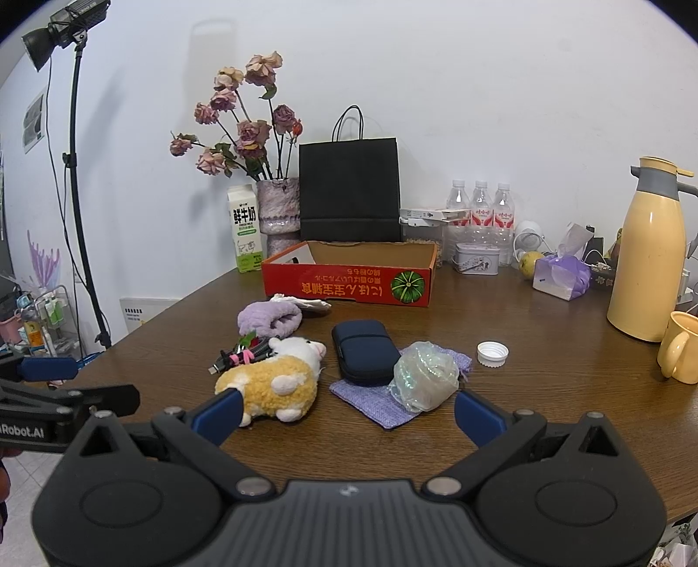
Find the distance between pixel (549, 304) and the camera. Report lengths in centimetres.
Maybe 55.0 cm.
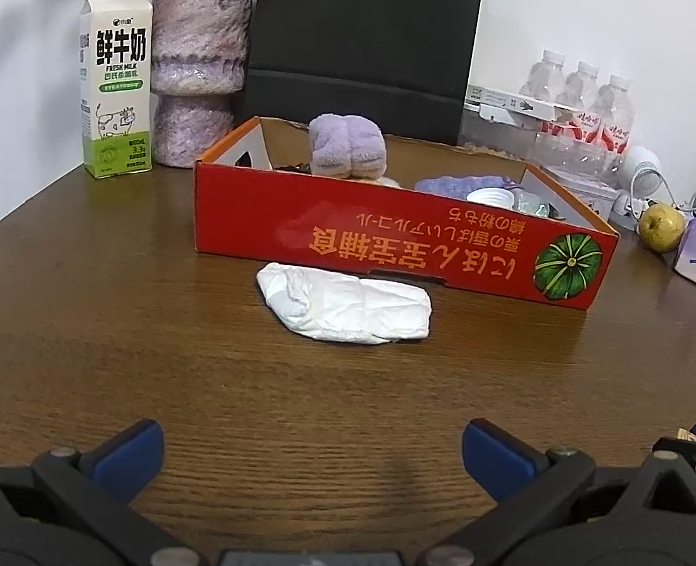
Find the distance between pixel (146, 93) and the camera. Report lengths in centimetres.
Maybe 46.7 cm.
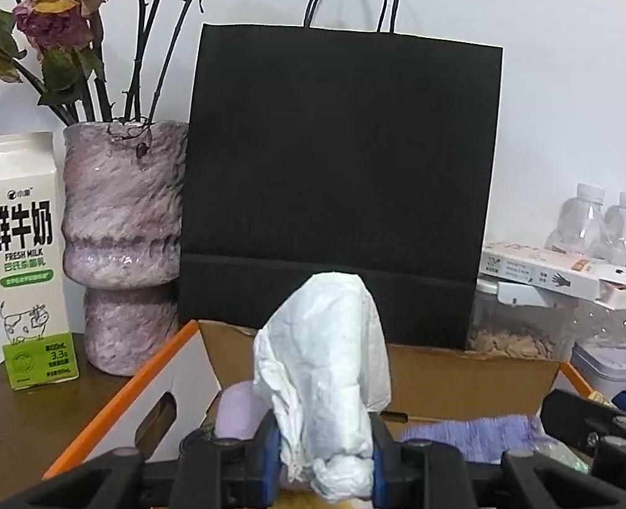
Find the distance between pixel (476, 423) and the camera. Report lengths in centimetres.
Maybe 28.2 cm.
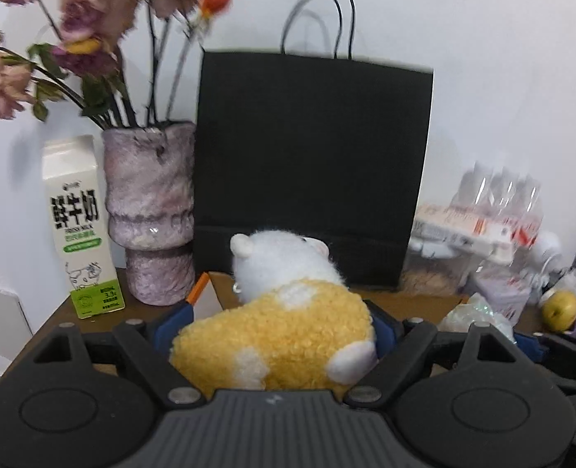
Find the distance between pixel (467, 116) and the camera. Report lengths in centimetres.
Maybe 39.4 cm.
